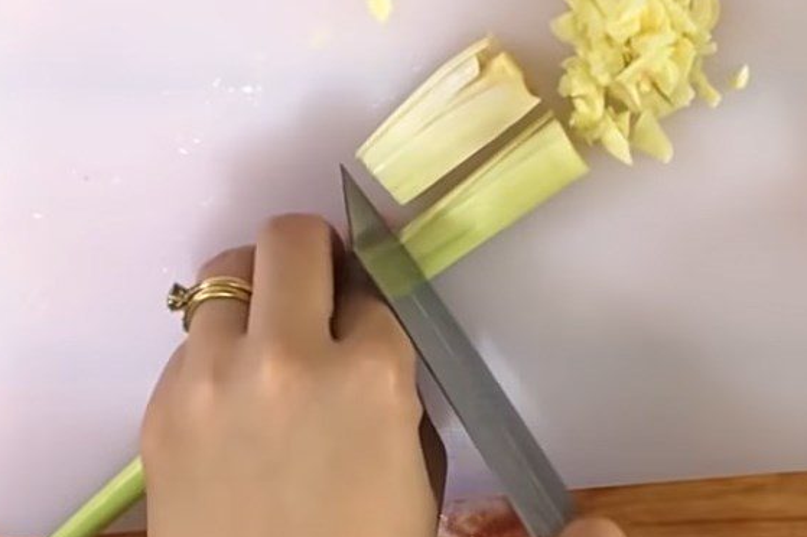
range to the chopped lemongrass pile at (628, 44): 22 inches
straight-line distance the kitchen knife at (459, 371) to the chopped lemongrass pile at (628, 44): 4 inches
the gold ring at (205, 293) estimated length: 1 inch
